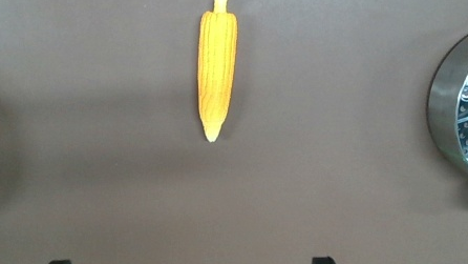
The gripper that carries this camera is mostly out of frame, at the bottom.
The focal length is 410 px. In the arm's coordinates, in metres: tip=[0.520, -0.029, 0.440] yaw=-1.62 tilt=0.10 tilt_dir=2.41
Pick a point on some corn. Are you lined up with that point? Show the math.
Corn: at (216, 55)
Going straight down, the gripper lands at: (228, 100)
Error right in the image ~ -0.016 m
Error up in the image ~ 0.063 m
Image right, in the arm's axes = (cos(yaw), sin(yaw)) = (cos(-1.62), sin(-1.62)) = (-0.049, -0.999)
Image up, in the arm's axes = (-sin(yaw), cos(yaw)) = (0.999, -0.049)
Move = error right * image right + error up * image up = -0.016 * (-0.049, -0.999) + 0.063 * (0.999, -0.049) = (0.064, 0.013) m
New position = tip + move = (0.520, -0.029) + (0.064, 0.013) = (0.584, -0.016) m
Length of the move = sqrt(0.064**2 + 0.013**2) = 0.065 m
Lined up (within 0.02 m)? 0.065 >= 0.02, so no
